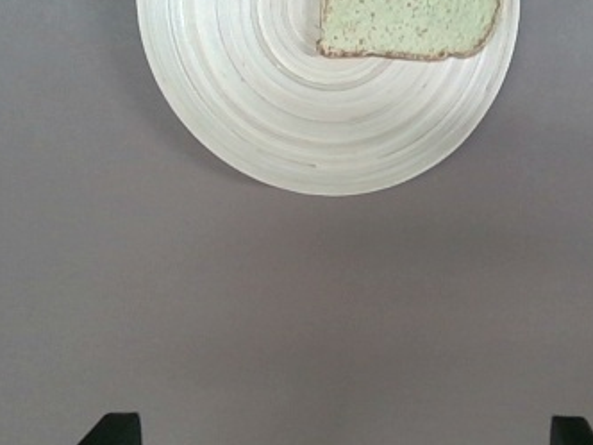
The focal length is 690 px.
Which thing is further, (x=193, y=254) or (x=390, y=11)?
(x=193, y=254)

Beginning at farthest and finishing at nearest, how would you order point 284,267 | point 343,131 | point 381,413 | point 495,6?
point 381,413, point 284,267, point 343,131, point 495,6

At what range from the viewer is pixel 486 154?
0.621m

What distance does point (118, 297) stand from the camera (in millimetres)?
615

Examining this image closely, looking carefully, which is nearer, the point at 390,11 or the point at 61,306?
the point at 390,11

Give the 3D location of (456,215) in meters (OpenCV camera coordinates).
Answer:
(0.149, -0.007, 0.632)

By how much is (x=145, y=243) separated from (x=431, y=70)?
0.281 m

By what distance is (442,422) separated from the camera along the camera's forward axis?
68.8 cm

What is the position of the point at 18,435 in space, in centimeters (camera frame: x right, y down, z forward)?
(-23.6, 18.2, 63.7)

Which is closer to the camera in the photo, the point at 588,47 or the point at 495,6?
the point at 495,6

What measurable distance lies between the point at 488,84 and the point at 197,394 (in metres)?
0.376

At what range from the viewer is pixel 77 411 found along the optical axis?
638 millimetres

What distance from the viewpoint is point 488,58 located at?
1.817ft

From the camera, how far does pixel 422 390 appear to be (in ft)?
2.214

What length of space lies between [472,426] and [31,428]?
0.410m

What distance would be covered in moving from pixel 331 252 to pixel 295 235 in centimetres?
3.7

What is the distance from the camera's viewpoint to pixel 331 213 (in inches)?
24.37

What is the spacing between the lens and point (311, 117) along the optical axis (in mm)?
576

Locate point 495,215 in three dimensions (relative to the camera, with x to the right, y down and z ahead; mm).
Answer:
(188, -7, 637)

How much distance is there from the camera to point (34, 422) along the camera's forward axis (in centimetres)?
63.6

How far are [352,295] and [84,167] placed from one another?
255mm

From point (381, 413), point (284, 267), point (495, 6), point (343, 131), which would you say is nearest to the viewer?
point (495, 6)

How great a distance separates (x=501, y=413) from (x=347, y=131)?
339mm
